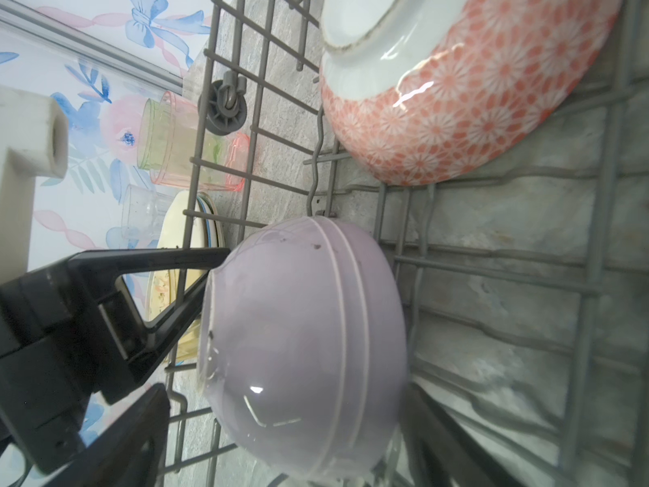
How far does the lilac bowl at (306, 337) lie from the point of view of this shot? Tell me briefly.
3.6 inches from the camera.
pixel (51, 414) further than 8 inches from cam
Return a boolean.
false
How far off is pixel (187, 108) from whoever took this picture? Tell me briefly.
Approximately 10.8 inches.
how far away is the lilac bowl at (306, 337) from pixel (51, 414)
Tell me briefly.
Best guess: 4.3 inches.
Could you tell me how far apart pixel (162, 265) and pixel (13, 372) really are? Tell me briefly.
About 2.7 inches.
What distance is pixel (429, 292) from the camera at? Tell me briefly.
Depth: 5.6 inches.
Pixel (429, 292) and pixel (134, 340): distance? Tell me briefly.
~5.8 inches
At what distance from the camera does pixel (25, 360) appear? Tell me briefly.
I'd say 3.5 inches.
